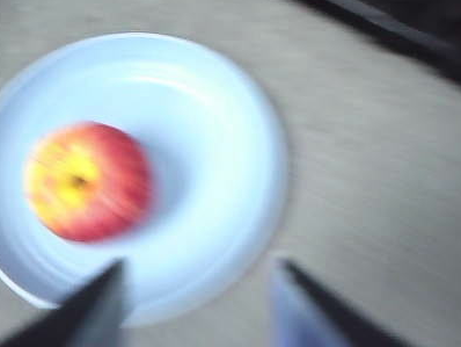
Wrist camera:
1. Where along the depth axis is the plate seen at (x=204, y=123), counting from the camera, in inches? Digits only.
14.3
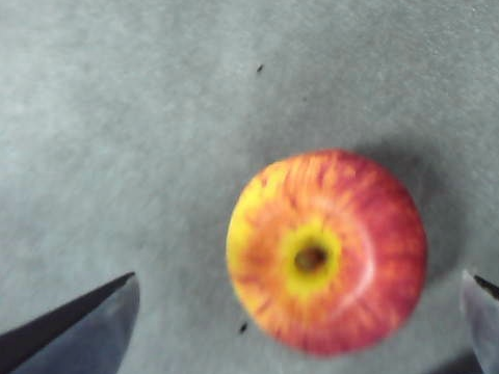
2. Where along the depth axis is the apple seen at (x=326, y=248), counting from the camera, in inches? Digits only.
5.7
